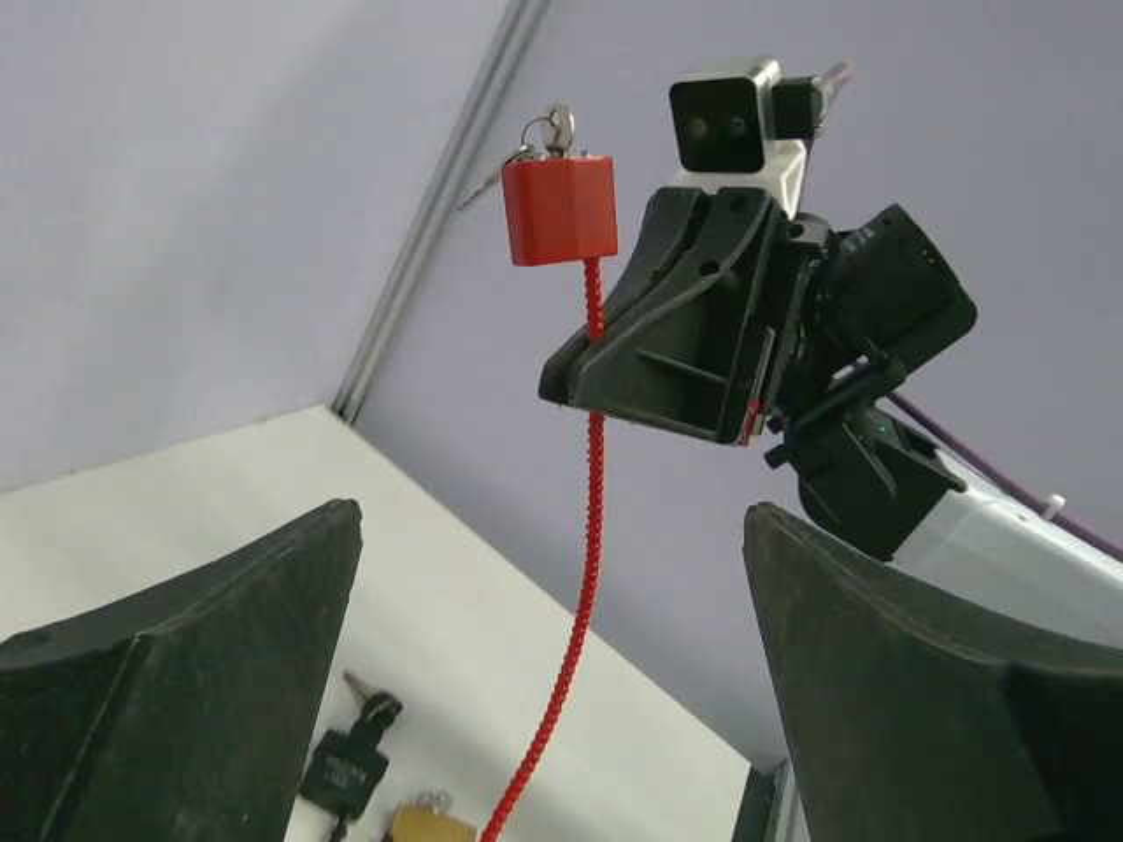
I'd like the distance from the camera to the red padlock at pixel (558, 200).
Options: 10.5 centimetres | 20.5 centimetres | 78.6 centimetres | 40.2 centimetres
20.5 centimetres
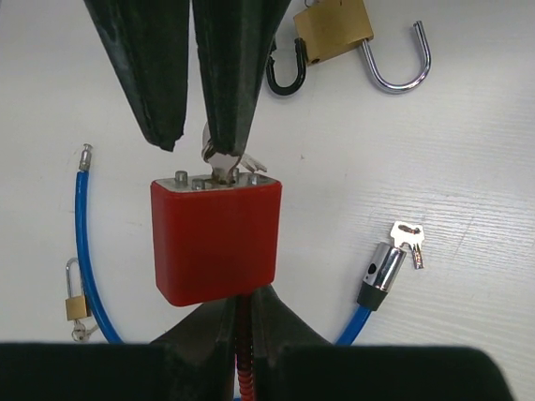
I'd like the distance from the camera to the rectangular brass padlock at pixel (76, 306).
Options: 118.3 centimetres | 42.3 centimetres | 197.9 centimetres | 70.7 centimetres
42.3 centimetres
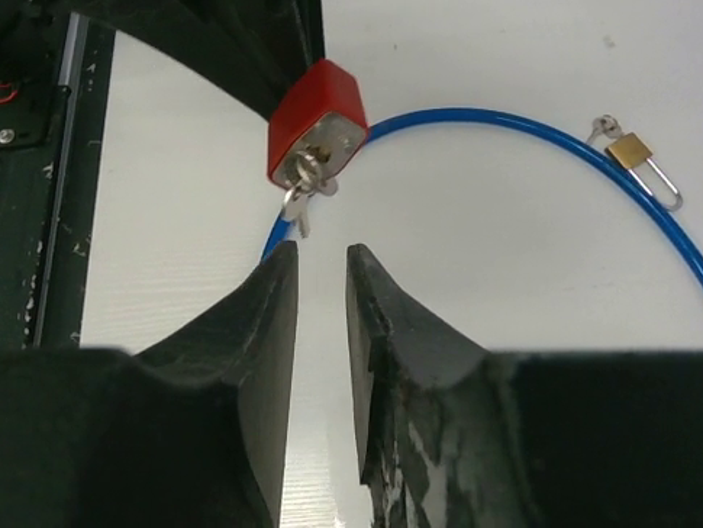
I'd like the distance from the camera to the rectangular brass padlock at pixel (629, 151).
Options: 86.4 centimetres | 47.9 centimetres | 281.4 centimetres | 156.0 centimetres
47.9 centimetres
